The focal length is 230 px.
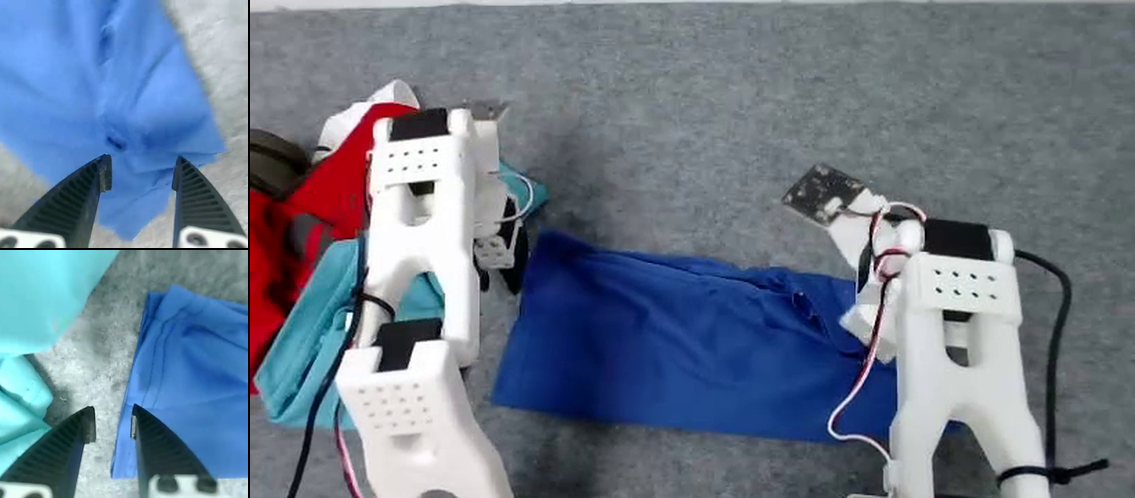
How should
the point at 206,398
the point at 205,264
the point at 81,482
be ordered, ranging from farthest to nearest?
1. the point at 81,482
2. the point at 206,398
3. the point at 205,264

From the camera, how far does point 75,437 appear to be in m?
0.102

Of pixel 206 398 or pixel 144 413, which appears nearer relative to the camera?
pixel 144 413

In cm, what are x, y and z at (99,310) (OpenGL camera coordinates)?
(-1.3, 3.4, -12.4)

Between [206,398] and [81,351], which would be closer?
[81,351]

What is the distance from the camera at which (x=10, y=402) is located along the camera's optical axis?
13.0 cm

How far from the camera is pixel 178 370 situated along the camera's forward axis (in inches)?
5.80

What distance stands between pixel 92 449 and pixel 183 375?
9.2cm

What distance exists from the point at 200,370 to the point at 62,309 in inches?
3.65

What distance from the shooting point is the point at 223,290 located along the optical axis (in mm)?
127

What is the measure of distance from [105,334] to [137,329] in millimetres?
18

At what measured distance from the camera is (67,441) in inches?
3.87

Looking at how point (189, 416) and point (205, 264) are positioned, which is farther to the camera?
point (189, 416)

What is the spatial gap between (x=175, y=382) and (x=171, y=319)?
0.043 metres

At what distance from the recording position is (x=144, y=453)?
0.302 ft

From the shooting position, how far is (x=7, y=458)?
128 millimetres

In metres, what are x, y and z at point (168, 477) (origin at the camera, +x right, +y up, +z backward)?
(0.014, -0.033, -0.076)

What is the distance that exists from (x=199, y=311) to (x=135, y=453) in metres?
0.120

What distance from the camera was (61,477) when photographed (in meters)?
0.080

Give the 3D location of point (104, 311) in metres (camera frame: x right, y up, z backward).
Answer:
(-0.010, 0.034, -0.125)

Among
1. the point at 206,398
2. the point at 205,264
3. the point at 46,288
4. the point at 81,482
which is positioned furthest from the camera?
the point at 81,482

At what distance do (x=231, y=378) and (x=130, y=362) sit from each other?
2.57 inches

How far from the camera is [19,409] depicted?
13.3 centimetres
